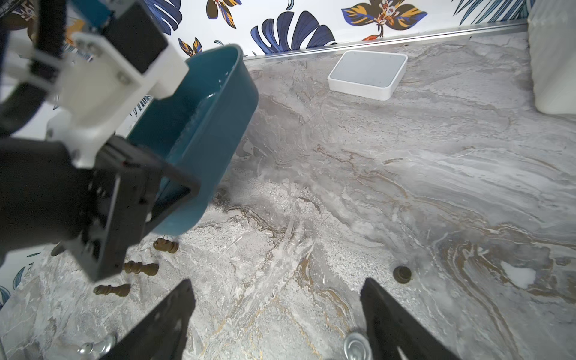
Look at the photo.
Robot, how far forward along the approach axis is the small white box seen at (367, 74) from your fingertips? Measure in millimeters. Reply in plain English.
In the gripper's forward direction, the gap from the tips to the small white box seen at (367, 74) measures 294 mm.
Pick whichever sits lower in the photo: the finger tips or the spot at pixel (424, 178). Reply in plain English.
In the photo, the finger tips appear lower than the spot at pixel (424, 178).
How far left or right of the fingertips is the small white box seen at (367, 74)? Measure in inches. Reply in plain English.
The lateral shift required before the jaws line up with the small white box seen at (367, 74) is 5.4 in to the right.
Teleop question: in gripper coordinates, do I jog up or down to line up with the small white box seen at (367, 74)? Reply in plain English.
In the gripper's own frame, pointing straight at the small white box seen at (367, 74) requires the gripper to move up.
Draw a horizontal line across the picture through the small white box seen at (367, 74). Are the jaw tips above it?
No.
